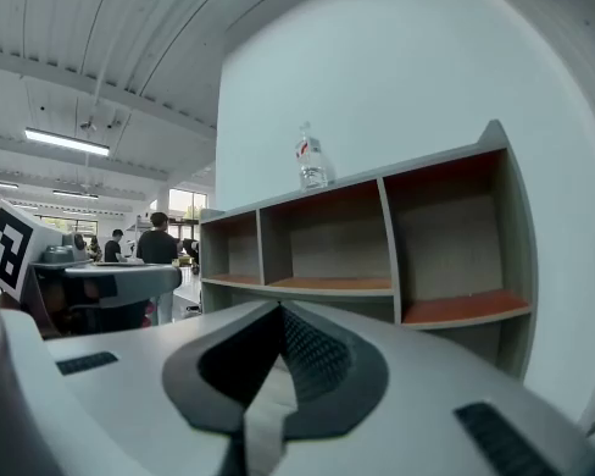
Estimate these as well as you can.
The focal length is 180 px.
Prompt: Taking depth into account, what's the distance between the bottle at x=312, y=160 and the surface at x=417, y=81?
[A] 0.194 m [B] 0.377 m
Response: [B] 0.377 m

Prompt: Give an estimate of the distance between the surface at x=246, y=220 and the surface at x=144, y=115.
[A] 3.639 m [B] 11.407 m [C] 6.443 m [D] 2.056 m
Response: [D] 2.056 m

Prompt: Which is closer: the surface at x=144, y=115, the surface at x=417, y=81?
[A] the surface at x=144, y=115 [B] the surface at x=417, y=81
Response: [B] the surface at x=417, y=81

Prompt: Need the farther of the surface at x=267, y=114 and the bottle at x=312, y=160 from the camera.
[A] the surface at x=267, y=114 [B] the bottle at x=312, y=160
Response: [A] the surface at x=267, y=114

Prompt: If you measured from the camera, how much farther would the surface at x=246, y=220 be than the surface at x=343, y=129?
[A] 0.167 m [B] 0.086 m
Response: [A] 0.167 m

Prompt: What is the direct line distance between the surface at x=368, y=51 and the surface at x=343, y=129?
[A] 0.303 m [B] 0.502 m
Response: [A] 0.303 m

